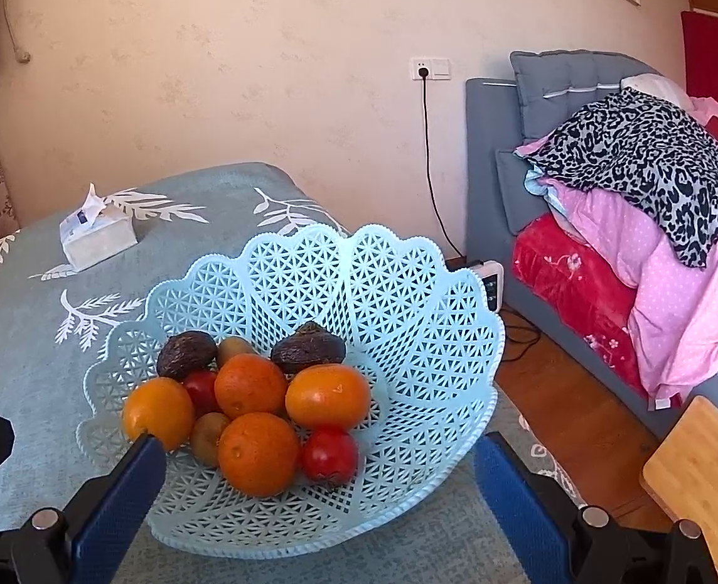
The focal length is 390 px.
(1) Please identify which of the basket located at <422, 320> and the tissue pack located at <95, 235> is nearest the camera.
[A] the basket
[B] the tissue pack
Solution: [A]
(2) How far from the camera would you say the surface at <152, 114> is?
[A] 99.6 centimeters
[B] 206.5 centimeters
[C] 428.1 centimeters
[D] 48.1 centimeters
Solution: [A]
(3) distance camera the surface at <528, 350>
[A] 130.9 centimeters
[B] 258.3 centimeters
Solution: [A]
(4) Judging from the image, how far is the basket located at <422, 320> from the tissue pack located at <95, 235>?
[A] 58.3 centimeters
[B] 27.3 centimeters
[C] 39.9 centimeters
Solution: [C]
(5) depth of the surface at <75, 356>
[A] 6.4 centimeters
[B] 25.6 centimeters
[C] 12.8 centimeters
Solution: [B]
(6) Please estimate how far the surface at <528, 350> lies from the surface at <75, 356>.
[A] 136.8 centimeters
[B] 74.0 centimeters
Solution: [A]
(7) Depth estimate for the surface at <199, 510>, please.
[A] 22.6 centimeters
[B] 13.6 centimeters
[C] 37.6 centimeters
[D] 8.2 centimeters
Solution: [B]
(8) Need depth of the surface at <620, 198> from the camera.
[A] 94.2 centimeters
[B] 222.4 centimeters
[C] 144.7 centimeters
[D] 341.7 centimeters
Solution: [A]
